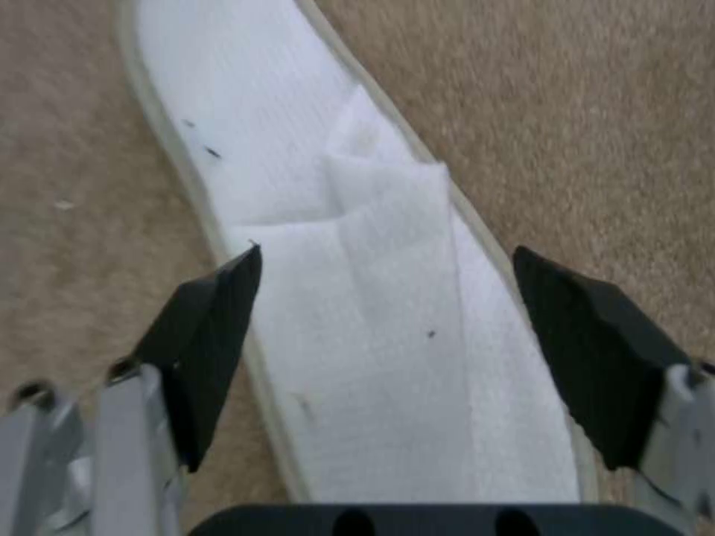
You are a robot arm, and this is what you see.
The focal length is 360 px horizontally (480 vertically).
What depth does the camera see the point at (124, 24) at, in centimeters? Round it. The camera sees the point at (124, 24) at a depth of 16 cm.
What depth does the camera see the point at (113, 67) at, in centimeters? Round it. The camera sees the point at (113, 67) at a depth of 16 cm.
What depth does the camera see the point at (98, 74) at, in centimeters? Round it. The camera sees the point at (98, 74) at a depth of 16 cm.
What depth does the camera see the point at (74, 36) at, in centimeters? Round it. The camera sees the point at (74, 36) at a depth of 16 cm.
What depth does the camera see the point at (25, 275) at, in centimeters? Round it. The camera sees the point at (25, 275) at a depth of 14 cm.
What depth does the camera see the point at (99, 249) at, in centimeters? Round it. The camera sees the point at (99, 249) at a depth of 14 cm.
